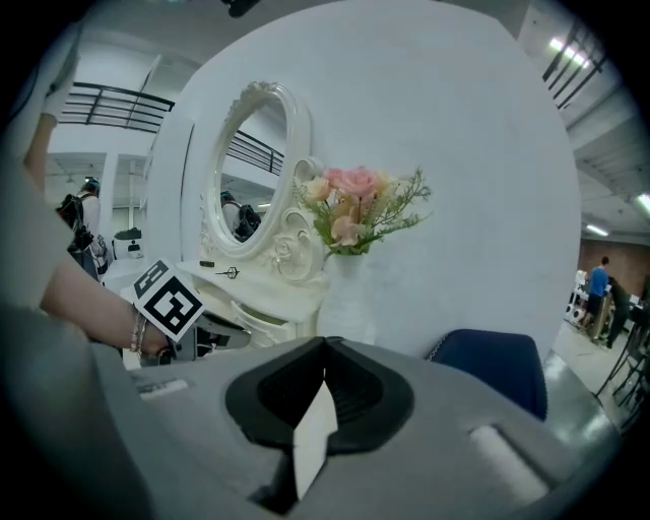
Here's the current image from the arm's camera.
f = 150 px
depth from camera for the spot at (211,187)
Measure in centimeters. Roughly is fine.
=> 57
Estimate the camera's range to the spot at (365,217). Measure in centimeters. Roughly is fine.
=> 20
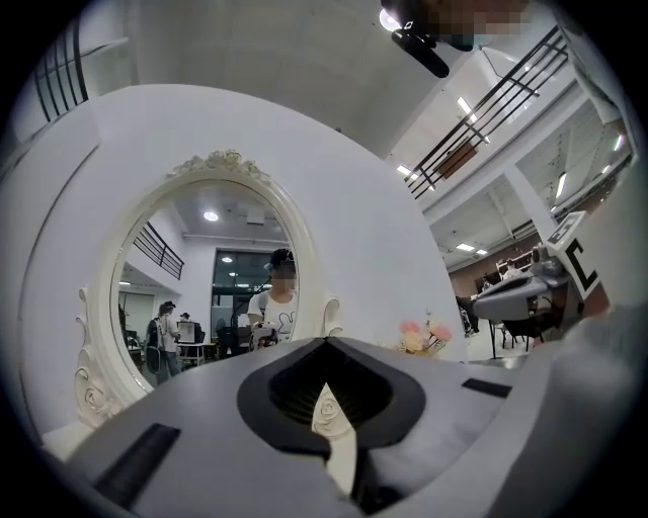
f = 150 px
depth from camera for the spot at (275,163)
Measure in centimeters. Roughly is fine.
=> 52
Estimate the camera's range to the spot at (378,184). Measure in centimeters. Roughly is fine.
=> 78
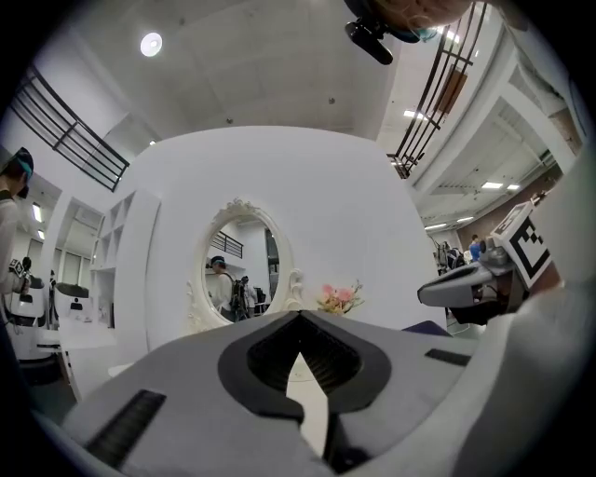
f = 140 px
depth from camera for the spot at (409,253)
Measure in centimeters. Roughly is fine.
=> 61
Estimate the camera's range to the spot at (186,156). Measure in centimeters. Roughly is fine.
=> 117
